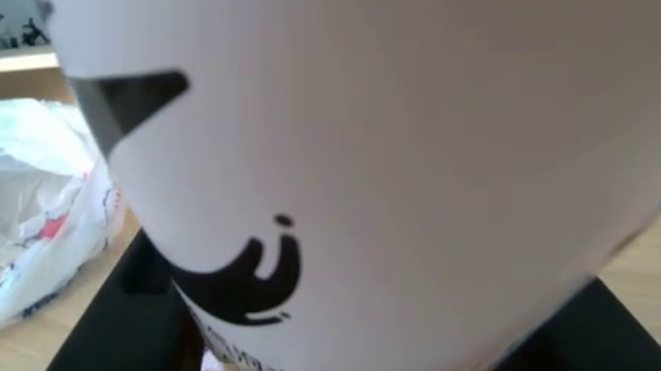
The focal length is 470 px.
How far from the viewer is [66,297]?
38.3 cm

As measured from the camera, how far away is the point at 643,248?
1.148ft

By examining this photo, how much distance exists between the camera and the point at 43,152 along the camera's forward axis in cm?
47.2

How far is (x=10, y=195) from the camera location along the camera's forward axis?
0.495 metres

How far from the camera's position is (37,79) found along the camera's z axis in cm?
68.9

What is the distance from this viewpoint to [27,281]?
0.350 metres

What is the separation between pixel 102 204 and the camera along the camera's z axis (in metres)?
0.407

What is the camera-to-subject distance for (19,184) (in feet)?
1.617
